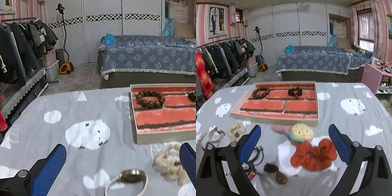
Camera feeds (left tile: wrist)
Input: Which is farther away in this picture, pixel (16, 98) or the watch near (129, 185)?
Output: Pixel (16, 98).
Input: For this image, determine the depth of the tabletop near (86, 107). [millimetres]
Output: About 435 mm.
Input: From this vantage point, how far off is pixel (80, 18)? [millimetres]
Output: About 3027 mm.
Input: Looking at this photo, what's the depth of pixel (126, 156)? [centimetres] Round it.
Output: About 26 cm.
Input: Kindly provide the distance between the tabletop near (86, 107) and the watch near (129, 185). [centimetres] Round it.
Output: About 28 cm.
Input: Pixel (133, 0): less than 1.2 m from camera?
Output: No.
